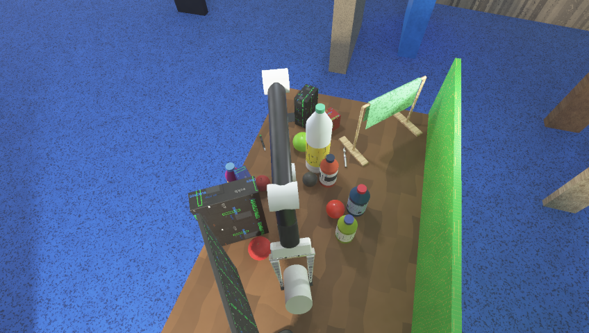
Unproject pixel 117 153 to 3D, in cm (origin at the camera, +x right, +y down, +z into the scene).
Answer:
(-126.6, -9.2, 213.2)

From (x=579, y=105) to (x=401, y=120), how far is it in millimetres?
1571

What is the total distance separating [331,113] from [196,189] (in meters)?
1.127

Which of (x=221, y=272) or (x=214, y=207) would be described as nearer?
(x=221, y=272)

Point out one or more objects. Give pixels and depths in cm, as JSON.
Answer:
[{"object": "box", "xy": [230, 210], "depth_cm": 82.9}, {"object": "bottle", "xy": [317, 138], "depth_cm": 98.9}, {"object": "ball", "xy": [310, 179], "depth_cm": 108.4}]

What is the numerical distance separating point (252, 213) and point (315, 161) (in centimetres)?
33.8

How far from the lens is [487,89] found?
7.884ft

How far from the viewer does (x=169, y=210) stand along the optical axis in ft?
6.123

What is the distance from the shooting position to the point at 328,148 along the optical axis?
1.061 m

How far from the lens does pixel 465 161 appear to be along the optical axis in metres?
2.016

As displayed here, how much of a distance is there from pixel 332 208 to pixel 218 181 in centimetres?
115.4

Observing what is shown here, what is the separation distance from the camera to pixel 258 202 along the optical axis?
32.89 inches

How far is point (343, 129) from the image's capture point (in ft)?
4.212

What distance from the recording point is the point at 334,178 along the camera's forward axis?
1084 mm

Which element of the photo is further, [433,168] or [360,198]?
[433,168]

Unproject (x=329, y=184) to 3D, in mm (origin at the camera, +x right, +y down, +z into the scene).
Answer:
(130, 68, 1107)

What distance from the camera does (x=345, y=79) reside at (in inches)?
99.00
